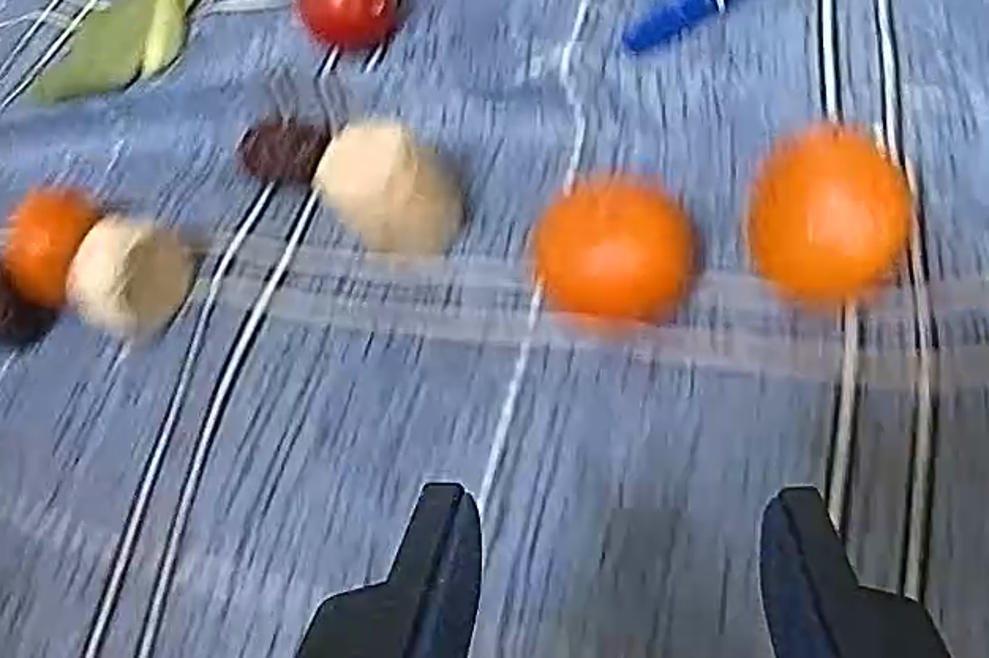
Input: If the orange @ x=833, y=213 is the reference, is the tomato @ x=351, y=7 farther from the camera or closer?
Output: farther
Input: Would you say the orange @ x=833, y=213 is wider than 0.5 inches? (Y/N)
Output: Y.
Input: If the tomato @ x=351, y=7 were picked up and set down at the orange @ x=833, y=213, which way would it have moved across the image: left or right?
Output: right
